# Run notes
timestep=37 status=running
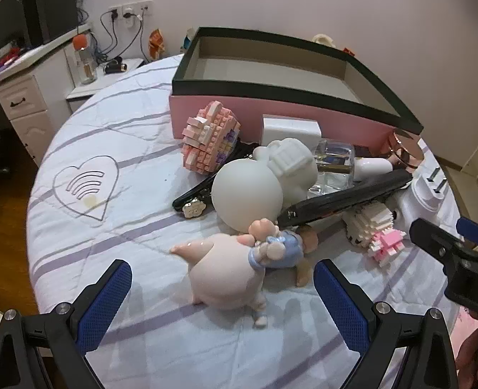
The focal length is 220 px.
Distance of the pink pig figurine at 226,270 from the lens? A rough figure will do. 9 centimeters.
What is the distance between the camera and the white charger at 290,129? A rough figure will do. 16 centimeters.
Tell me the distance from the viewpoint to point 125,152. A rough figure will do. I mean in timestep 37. 16 centimeters.
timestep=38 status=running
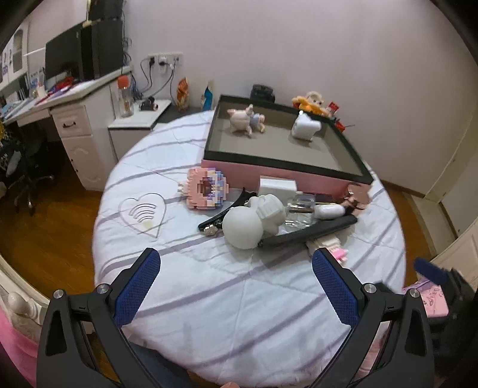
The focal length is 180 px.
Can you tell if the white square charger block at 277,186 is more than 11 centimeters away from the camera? Yes.
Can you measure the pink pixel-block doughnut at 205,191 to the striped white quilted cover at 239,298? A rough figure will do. 13 centimeters.
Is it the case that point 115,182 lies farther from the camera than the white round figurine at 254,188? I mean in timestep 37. Yes.
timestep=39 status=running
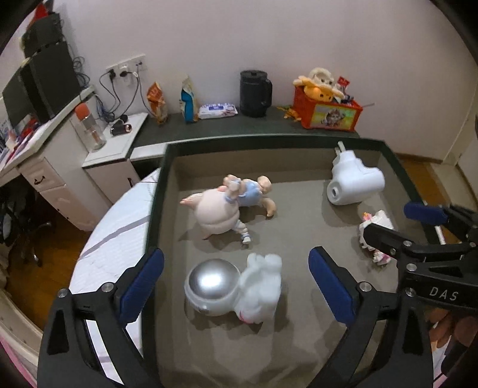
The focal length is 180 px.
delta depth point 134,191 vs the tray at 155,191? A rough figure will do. 7 centimeters.
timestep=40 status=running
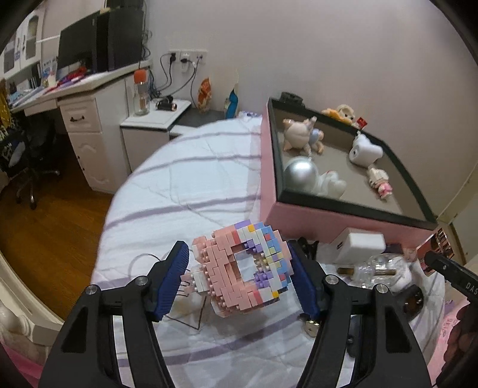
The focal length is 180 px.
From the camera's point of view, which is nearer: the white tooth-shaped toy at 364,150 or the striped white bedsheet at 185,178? The striped white bedsheet.
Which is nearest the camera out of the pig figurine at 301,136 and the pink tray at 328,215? The pink tray.
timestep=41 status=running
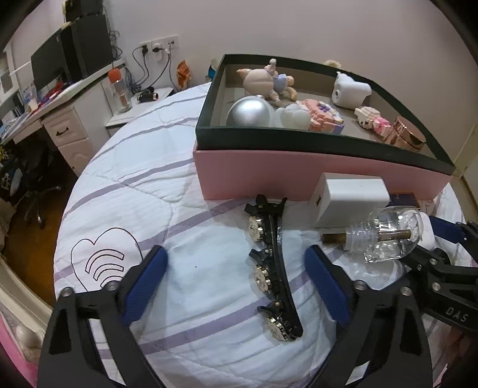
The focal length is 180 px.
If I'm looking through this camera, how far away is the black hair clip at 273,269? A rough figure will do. 9 centimeters.
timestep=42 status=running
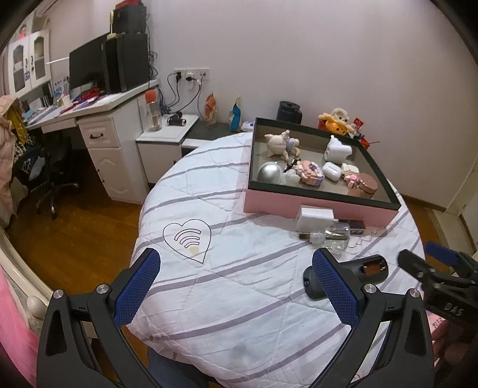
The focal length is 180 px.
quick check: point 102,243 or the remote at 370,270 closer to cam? The remote at 370,270.
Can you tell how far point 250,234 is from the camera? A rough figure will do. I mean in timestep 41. 11 centimeters.
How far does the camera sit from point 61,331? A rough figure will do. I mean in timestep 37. 4 centimeters.
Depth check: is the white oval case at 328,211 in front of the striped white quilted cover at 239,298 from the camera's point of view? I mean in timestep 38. No.
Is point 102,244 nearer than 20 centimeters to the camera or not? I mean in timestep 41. Yes.
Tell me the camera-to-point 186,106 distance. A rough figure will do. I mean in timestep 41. 22 centimeters.
